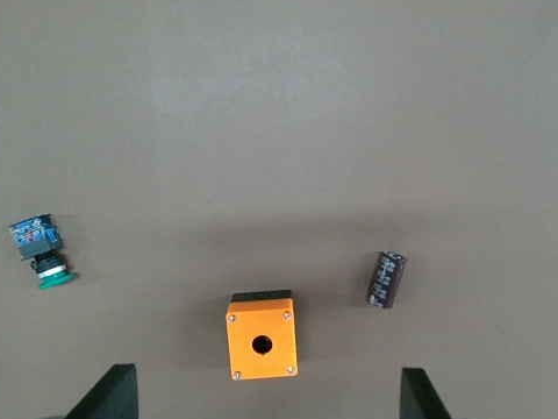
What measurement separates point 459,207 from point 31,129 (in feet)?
1.62

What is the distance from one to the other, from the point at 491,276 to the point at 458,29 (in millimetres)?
292

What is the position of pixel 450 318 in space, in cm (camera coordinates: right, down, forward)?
(21.3, 13.5, 54.5)

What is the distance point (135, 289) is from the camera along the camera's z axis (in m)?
0.54

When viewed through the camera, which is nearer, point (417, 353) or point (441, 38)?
point (441, 38)

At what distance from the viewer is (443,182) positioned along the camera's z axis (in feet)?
1.70

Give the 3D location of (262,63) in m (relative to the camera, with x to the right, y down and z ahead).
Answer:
(-0.018, -0.160, 0.496)

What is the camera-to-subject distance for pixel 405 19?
48.7 cm

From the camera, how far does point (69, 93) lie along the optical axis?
50.3 cm

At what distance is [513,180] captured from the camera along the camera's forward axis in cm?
51.6

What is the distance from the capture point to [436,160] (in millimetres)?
513

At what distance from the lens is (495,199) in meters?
0.52

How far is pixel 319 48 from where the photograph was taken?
0.49 meters

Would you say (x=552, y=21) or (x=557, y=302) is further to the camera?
(x=557, y=302)

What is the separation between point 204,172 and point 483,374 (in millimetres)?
430

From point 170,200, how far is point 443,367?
1.296ft

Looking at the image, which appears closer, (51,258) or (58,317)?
(51,258)

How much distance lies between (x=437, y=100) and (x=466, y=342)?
11.83 inches

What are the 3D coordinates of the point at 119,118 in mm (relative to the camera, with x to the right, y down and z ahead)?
(-176, -101, 508)

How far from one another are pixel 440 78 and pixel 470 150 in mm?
90

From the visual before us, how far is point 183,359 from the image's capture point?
0.56m
